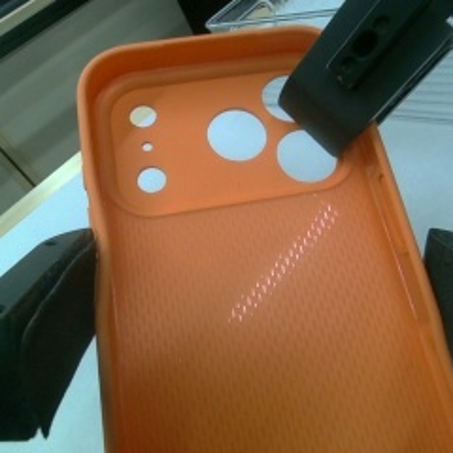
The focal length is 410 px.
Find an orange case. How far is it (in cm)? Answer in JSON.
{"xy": [272, 348], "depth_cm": 8.4}
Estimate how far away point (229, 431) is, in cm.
7.9
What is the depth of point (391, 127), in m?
0.256
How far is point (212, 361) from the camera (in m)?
0.083
